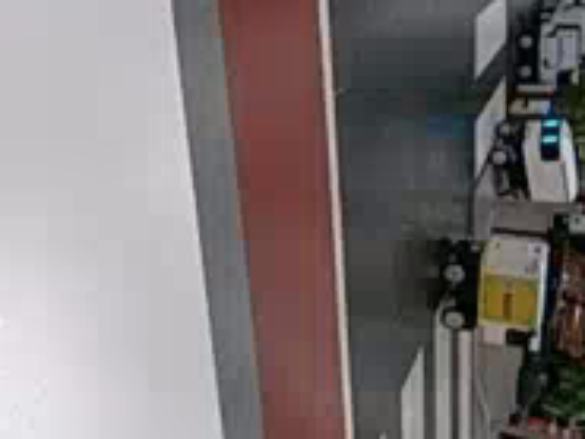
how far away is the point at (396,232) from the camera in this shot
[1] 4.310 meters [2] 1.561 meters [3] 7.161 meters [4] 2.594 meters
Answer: [1] 4.310 meters
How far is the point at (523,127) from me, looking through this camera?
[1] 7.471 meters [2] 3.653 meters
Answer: [1] 7.471 meters
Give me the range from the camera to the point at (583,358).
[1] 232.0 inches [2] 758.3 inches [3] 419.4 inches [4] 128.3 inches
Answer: [3] 419.4 inches
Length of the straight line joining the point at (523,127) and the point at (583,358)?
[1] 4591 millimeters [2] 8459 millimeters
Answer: [1] 4591 millimeters
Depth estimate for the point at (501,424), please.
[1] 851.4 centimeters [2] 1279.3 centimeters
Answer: [1] 851.4 centimeters
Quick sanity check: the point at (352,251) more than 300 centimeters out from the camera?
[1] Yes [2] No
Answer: [1] Yes
